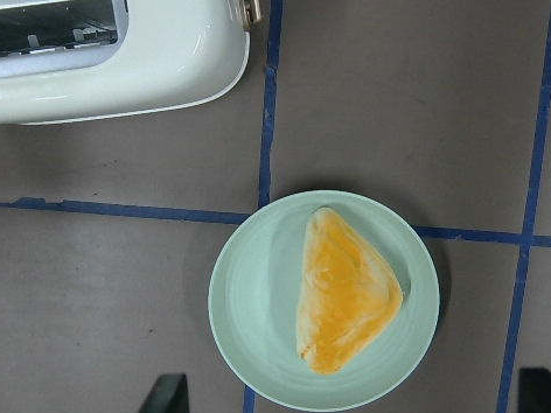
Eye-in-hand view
Query: Left/right offset of the pale green plate at pixel (253, 291) with respect to the end effector? Use inches.
Result: 2.5 in left
Query: what is distance of the pale green plate at pixel (253, 291) to the camera
Use inches.
Result: 19.0 in
